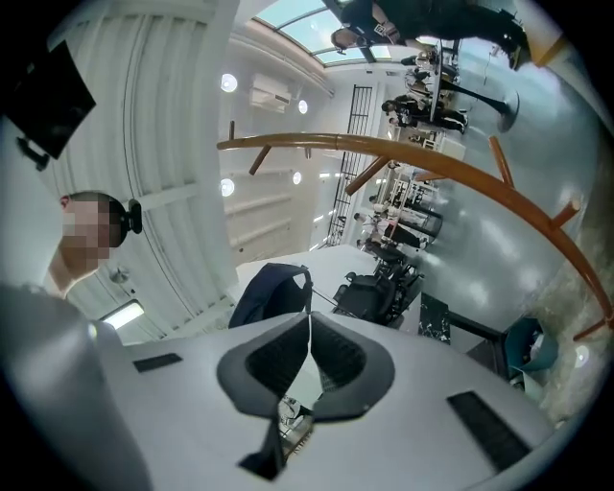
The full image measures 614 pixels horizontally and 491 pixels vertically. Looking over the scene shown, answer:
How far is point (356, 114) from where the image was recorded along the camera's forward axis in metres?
4.806

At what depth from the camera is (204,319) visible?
2.059m

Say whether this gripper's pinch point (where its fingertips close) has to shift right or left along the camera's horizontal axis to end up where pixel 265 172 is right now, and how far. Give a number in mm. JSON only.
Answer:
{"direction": "left", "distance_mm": 1819}

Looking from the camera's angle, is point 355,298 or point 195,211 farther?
point 355,298

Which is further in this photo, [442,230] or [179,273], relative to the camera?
[442,230]

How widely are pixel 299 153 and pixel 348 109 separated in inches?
119.61

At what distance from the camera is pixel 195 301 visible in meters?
1.946

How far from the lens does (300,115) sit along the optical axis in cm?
505.6

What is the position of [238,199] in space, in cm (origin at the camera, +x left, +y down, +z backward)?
(283.5, -174.9, -550.0)

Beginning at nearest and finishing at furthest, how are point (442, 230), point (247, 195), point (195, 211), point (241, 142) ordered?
point (241, 142)
point (195, 211)
point (442, 230)
point (247, 195)

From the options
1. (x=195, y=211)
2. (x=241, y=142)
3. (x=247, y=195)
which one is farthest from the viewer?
(x=247, y=195)

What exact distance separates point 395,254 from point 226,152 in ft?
19.286

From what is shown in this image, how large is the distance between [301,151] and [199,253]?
22.108 feet

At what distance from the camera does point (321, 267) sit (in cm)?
408.8

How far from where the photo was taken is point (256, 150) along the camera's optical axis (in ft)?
15.940

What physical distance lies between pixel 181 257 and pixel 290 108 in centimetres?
627.4

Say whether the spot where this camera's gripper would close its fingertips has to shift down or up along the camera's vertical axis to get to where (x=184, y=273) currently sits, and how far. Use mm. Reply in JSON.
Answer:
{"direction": "down", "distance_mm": 387}

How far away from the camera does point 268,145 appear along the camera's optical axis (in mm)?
351

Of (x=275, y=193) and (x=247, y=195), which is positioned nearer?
(x=247, y=195)

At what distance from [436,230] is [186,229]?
3986 mm

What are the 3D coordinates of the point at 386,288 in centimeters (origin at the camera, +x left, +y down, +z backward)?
(-126.9, 73.9, -213.7)

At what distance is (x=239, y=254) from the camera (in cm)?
666.4

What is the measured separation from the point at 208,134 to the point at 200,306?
2536mm

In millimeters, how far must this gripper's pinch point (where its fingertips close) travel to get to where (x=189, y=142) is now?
1888

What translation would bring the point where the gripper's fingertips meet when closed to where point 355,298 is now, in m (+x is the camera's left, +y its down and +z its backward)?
(-0.809, 0.892, -2.188)

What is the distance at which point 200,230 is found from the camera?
1.635 m

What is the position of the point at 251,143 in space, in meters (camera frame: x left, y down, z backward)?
(0.172, -0.307, -0.382)
